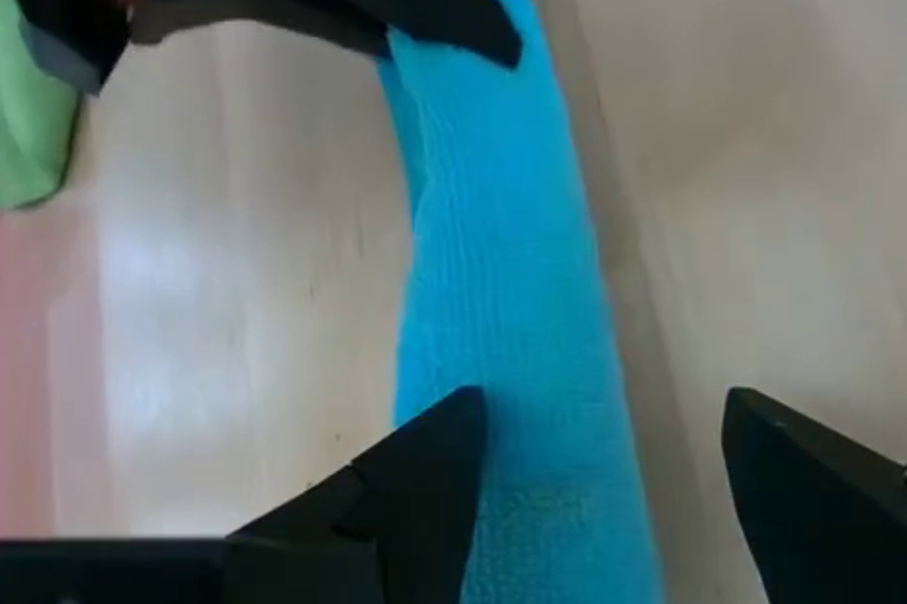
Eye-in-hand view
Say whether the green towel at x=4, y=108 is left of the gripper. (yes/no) Yes
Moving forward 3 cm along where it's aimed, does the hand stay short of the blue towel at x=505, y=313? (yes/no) No
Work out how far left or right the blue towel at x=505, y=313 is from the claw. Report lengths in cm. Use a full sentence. The left/right gap between the gripper fingers and the blue towel at x=505, y=313 measures 2 cm left.
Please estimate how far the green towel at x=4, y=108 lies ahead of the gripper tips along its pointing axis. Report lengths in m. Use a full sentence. Looking down the gripper's axis, the fingertips are behind the green towel at x=4, y=108 by 0.21 m.
